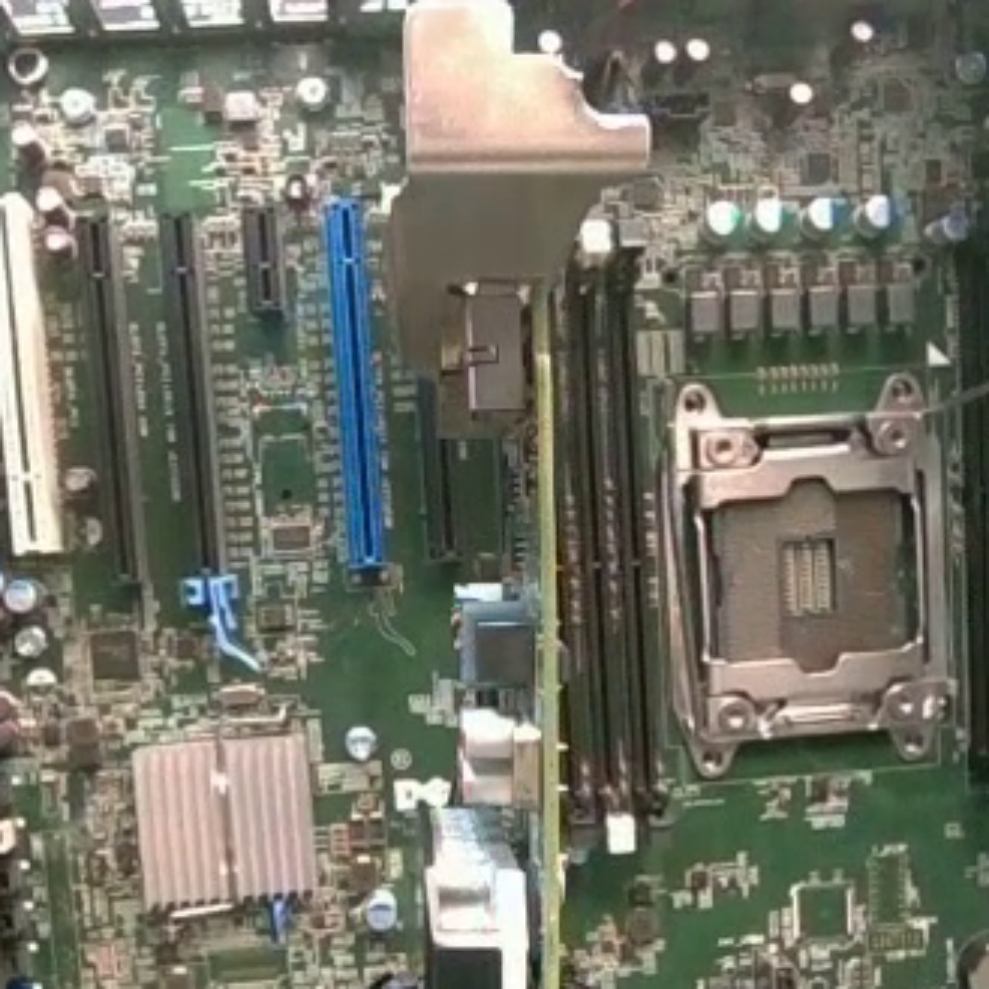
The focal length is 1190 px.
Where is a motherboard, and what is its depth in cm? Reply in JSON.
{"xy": [846, 798], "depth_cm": 32.1}
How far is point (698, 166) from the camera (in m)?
0.302
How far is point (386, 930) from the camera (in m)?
0.315
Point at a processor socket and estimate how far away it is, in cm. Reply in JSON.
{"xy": [807, 518], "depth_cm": 31.0}
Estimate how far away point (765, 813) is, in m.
0.320
